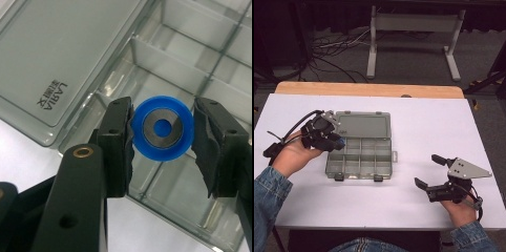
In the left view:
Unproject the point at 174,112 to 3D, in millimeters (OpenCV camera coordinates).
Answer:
(20, -5, 92)

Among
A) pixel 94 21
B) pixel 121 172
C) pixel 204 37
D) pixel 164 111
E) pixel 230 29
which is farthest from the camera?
pixel 94 21

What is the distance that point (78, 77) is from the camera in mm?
197

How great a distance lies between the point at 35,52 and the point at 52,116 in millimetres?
68

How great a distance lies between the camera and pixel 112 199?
0.603ft

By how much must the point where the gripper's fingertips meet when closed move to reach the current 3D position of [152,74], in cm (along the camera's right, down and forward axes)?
(0.9, -4.2, 9.7)

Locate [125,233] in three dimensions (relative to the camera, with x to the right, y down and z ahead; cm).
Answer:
(0.0, 8.4, 17.7)

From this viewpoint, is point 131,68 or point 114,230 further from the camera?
point 131,68

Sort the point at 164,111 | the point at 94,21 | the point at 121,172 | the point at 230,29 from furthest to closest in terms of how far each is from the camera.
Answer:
the point at 94,21, the point at 230,29, the point at 164,111, the point at 121,172

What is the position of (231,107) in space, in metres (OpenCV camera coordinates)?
(0.085, -0.015, 0.176)

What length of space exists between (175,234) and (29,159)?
0.439 feet

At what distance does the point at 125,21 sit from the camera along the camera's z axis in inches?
8.31

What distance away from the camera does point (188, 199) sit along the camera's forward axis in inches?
6.94

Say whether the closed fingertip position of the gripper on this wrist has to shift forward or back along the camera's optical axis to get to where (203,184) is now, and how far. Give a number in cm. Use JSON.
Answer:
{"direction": "forward", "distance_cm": 7.1}

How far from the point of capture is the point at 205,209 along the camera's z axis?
17.3 centimetres

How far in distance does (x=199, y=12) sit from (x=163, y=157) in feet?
0.443

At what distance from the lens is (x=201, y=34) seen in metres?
0.194

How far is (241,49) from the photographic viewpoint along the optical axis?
0.596 feet

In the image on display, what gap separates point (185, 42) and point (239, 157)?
6.68 inches

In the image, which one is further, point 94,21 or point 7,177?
point 94,21

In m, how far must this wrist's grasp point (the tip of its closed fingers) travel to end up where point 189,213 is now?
0.105

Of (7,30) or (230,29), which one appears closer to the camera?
(230,29)

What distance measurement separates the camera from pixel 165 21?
0.679ft

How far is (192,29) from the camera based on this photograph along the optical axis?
19.6 centimetres

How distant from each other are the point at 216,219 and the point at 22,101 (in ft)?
0.609

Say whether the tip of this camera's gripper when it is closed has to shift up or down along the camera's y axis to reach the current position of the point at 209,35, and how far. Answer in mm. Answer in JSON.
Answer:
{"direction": "up", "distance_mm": 73}

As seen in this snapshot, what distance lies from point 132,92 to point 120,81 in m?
0.016
